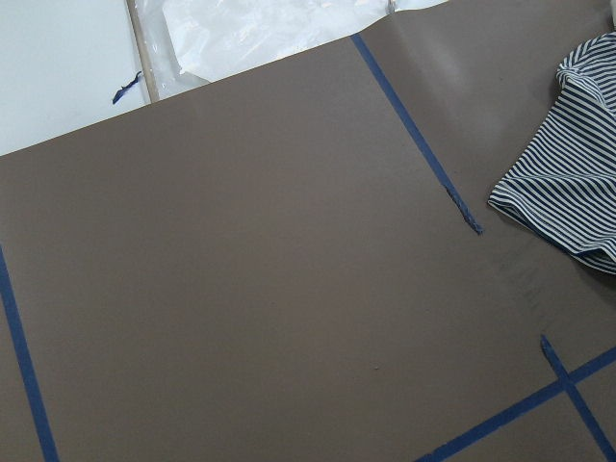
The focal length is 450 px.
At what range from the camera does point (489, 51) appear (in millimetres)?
494

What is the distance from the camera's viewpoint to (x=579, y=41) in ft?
1.66

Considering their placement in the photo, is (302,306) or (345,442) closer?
(345,442)

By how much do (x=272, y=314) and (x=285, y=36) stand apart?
403mm

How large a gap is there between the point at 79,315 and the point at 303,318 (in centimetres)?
19.1

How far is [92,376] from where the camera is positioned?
365mm

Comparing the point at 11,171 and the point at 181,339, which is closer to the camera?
the point at 181,339

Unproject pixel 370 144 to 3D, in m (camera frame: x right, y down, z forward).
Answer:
(0.062, -0.089, 0.448)

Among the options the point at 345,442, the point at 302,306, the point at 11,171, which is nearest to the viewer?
the point at 345,442

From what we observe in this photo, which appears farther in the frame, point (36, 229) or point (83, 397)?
point (36, 229)

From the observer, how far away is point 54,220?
15.96 inches

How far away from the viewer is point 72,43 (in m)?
0.58

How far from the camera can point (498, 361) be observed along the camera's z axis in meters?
0.39

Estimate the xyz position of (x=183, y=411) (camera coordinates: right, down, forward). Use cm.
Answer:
(-10.1, 14.3, 36.0)

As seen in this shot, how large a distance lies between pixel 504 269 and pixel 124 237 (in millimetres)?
348

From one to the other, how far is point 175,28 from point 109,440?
50.1 cm

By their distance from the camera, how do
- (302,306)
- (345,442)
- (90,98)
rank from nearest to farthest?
(345,442) → (302,306) → (90,98)

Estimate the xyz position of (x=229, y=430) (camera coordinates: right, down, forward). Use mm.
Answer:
(-63, 158, 358)

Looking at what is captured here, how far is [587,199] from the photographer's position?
0.44m

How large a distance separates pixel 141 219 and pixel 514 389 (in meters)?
0.36

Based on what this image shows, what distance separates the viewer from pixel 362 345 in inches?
15.13

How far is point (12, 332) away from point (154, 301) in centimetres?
11.8

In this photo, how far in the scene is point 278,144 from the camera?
1.451ft
